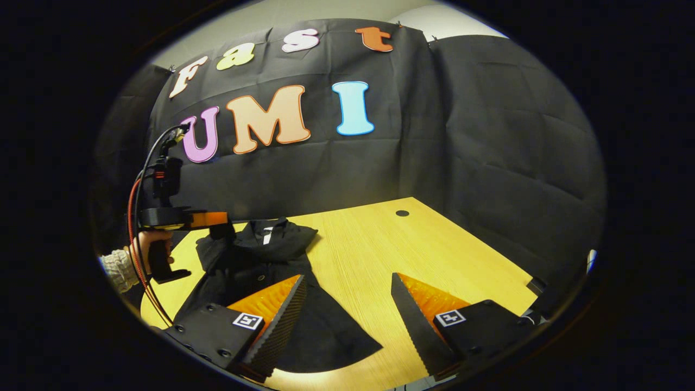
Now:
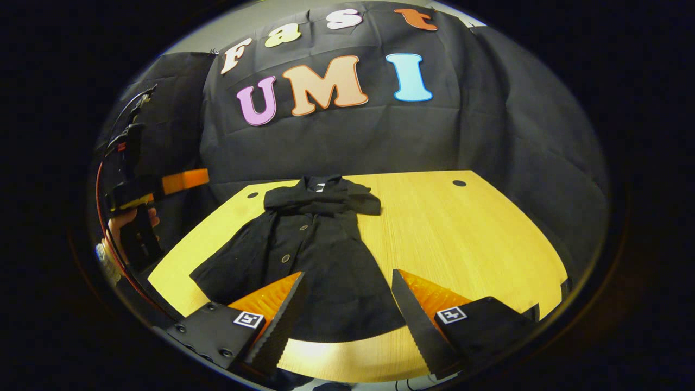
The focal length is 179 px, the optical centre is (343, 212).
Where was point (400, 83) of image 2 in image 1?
[344, 115]
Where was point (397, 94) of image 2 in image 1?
[340, 128]
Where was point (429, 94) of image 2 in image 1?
[370, 126]
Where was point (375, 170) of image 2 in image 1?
[319, 208]
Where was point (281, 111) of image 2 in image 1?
[223, 147]
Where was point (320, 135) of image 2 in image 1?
[261, 173]
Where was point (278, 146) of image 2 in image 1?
[221, 185]
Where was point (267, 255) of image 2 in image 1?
hidden
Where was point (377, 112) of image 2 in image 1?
[319, 149]
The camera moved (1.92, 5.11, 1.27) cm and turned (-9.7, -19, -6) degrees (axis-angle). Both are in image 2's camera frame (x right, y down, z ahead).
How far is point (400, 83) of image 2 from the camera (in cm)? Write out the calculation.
Match in image 1: (344, 115)
Lens distortion: too large to triangulate
Depth ≈ 52.4 cm
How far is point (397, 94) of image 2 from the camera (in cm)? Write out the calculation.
Match in image 1: (340, 128)
Lens distortion: too large to triangulate
Depth ≈ 56.1 cm
